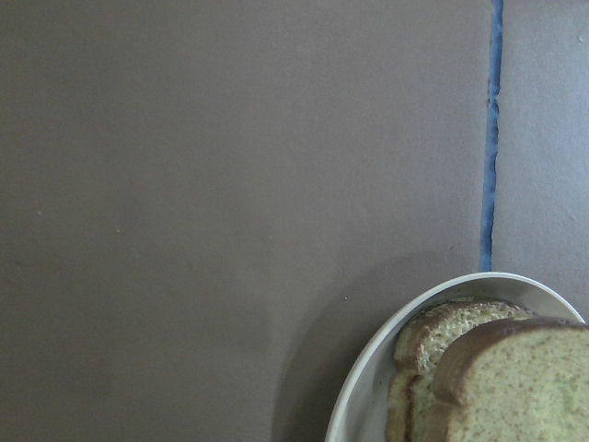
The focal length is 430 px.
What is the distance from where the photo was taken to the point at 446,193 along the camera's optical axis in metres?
0.257

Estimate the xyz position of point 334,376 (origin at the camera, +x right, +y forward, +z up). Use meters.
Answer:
(0.021, 0.224, -0.080)

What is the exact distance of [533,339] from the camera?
7.43 inches

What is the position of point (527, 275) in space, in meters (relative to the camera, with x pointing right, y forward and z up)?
(0.151, 0.278, -0.034)

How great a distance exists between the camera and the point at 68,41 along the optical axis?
18.7 cm

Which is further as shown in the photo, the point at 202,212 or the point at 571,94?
the point at 571,94

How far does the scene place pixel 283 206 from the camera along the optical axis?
0.719ft

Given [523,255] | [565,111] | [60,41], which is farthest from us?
[565,111]

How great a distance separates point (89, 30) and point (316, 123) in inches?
4.51

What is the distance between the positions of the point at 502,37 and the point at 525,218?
12.0cm

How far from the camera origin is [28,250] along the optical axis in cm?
17.8

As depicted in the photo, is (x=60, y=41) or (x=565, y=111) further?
(x=565, y=111)

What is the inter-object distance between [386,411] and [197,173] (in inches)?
6.05

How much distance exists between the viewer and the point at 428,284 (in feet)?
0.817

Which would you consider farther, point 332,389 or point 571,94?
point 571,94

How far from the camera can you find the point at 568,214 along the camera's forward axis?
29.5 cm

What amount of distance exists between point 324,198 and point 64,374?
5.69 inches

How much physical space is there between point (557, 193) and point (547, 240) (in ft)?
0.111

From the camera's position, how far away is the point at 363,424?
220 mm

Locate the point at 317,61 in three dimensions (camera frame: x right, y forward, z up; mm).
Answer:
(12, 230, 87)

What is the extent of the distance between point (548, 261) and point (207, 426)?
237mm

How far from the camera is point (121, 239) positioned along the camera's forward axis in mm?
191

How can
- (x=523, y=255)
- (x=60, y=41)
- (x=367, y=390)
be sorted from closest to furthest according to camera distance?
(x=60, y=41)
(x=367, y=390)
(x=523, y=255)
